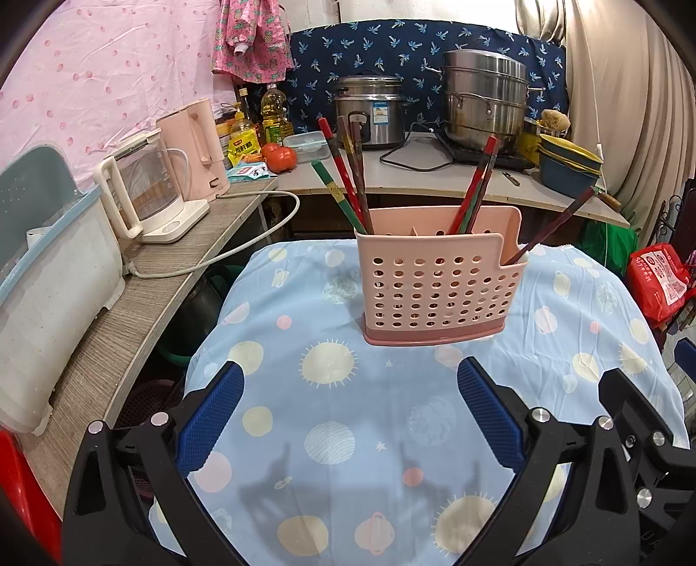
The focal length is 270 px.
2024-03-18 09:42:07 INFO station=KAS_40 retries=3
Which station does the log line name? The log line names station KAS_40.
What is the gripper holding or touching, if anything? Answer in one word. Nothing
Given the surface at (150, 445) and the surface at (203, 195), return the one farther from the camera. The surface at (203, 195).
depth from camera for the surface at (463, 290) About 25.5 centimeters.
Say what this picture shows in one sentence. A pink perforated basket with chopsticks in it sits on a blue patterned cloth in a cluttered kitchen, with black gripper jaws in the foreground.
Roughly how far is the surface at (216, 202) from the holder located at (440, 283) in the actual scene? About 52.5 centimeters.
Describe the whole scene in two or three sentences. This is a home kitchen seen past black gripper jaws with blue pads, with a table in the middle covered by a light blue cloth with round patterns. Counters run along the left and back, holding a glass jug appliance, a pink kettle, bottles, tomatoes and metal cooking pots. Pink patterned covering hangs on the left, dark blue patterned fabric at the back and beige curtains on the right.
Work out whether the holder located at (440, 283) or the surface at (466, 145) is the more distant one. The surface at (466, 145).
